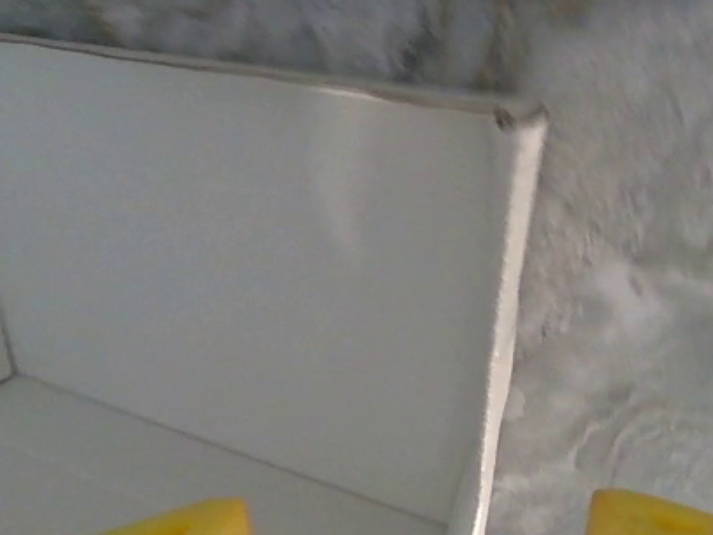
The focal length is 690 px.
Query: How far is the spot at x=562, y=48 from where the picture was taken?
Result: 0.155 m
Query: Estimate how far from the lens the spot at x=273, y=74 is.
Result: 0.191 m
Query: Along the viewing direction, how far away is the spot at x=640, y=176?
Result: 0.155 m
